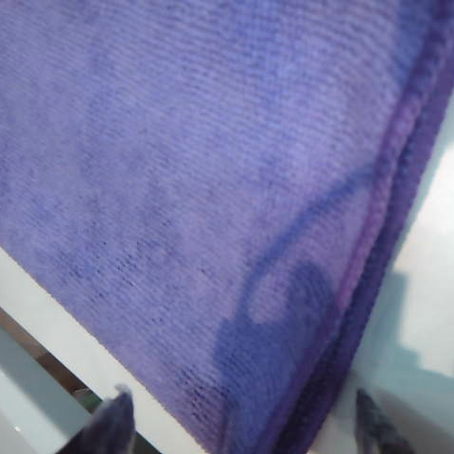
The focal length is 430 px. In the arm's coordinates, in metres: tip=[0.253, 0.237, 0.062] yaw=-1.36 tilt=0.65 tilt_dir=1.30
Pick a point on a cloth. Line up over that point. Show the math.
Cloth: at (201, 167)
Going straight down, the gripper lands at: (291, 356)
Error right in the picture ≈ -0.029 m
Error up in the picture ≈ 0.046 m
Picture right, in the arm's axes = (cos(yaw), sin(yaw)) = (cos(-1.36), sin(-1.36)) = (0.209, -0.978)
Picture up, in the arm's axes = (-sin(yaw), cos(yaw)) = (0.978, 0.209)
Move = error right × picture right + error up × picture up = -0.029 × (0.209, -0.978) + 0.046 × (0.978, 0.209) = (0.039, 0.038) m
Target = tip + move = (0.253, 0.237) + (0.039, 0.038) = (0.292, 0.275) m
Length of the move = √(0.039² + 0.038²) = 0.054 m
Lined up to begin with (within 0.02 m)? 0.054 ≥ 0.02, so no
